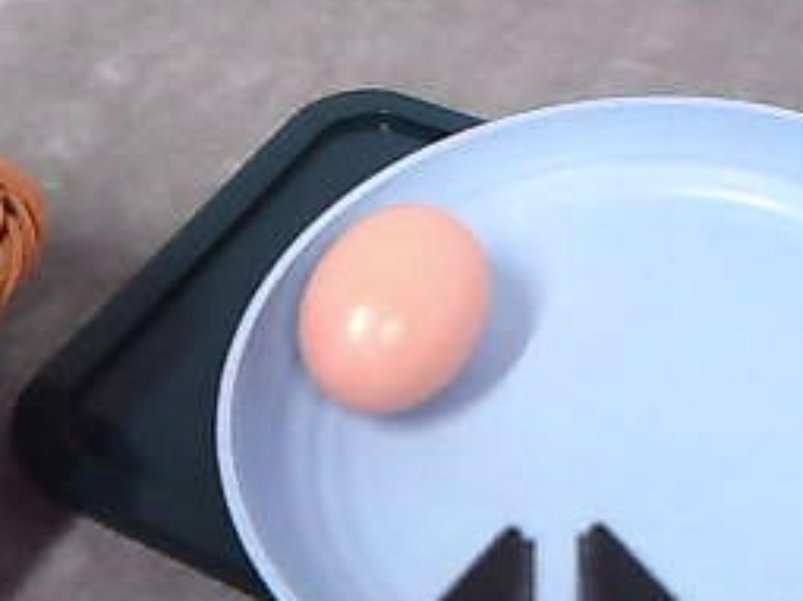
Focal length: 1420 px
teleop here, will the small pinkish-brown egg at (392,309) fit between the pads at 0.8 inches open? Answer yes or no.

no

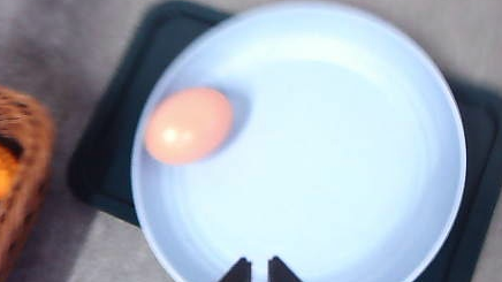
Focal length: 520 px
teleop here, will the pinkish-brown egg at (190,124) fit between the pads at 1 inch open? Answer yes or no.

no

